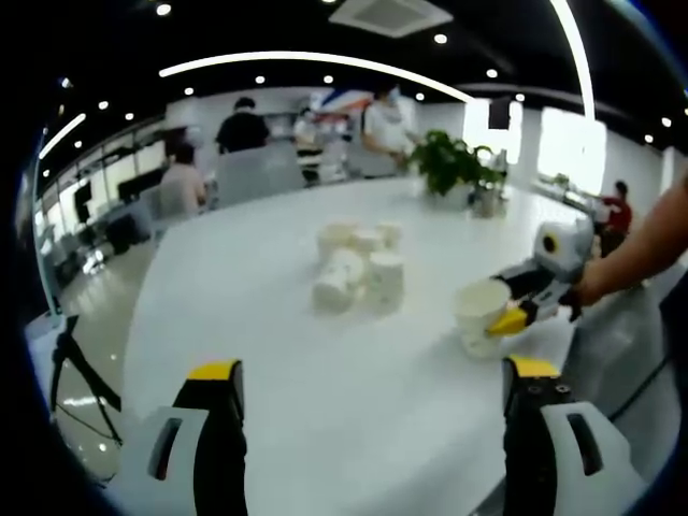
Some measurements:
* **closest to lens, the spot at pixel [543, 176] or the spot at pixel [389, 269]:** spot at pixel [389, 269]
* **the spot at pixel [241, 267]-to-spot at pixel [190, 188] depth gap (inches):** 35.5
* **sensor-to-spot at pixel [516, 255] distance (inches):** 20.3
